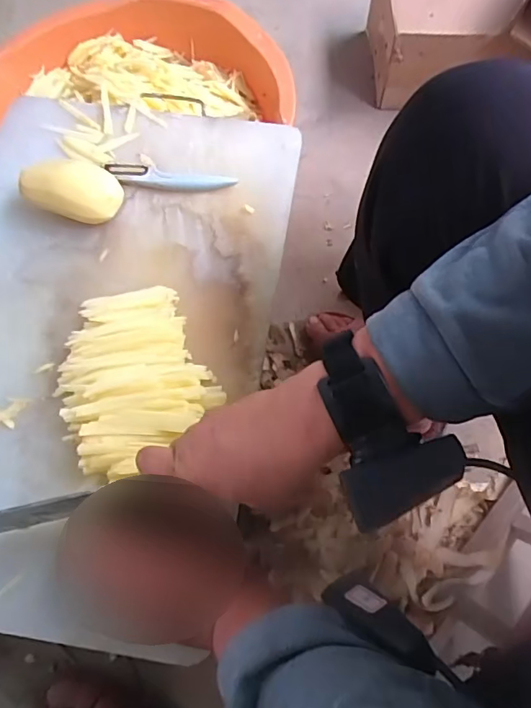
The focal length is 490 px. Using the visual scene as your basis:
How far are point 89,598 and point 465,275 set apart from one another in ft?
1.165

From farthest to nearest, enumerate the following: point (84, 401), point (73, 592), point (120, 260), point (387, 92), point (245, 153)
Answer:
point (387, 92) > point (245, 153) > point (120, 260) > point (84, 401) > point (73, 592)

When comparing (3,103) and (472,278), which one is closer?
(472,278)

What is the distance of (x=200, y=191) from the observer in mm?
546

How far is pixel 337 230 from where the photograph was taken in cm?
86.3

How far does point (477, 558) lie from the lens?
596 mm

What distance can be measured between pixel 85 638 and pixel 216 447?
198 mm

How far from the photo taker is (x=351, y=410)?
27.8cm

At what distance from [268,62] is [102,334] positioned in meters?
0.573

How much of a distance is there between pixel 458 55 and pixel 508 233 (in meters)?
0.800

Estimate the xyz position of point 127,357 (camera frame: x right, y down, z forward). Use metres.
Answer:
(-0.123, 0.003, 0.438)

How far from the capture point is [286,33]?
3.603 feet

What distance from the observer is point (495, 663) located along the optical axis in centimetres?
31.3

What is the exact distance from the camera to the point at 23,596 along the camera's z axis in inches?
14.99

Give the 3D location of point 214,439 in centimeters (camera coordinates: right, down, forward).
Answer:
(-3.1, 5.3, 30.4)

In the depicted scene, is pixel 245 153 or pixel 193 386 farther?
pixel 245 153

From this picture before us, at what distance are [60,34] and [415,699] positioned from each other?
39.37 inches

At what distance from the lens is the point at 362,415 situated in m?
0.279

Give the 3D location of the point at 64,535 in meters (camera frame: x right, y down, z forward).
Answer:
(-0.162, 0.147, 0.395)

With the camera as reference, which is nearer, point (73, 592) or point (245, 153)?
point (73, 592)

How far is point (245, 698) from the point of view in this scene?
23.4cm

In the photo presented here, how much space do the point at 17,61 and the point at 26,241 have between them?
492mm

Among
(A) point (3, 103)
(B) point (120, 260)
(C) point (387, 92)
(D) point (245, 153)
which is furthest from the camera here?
(C) point (387, 92)
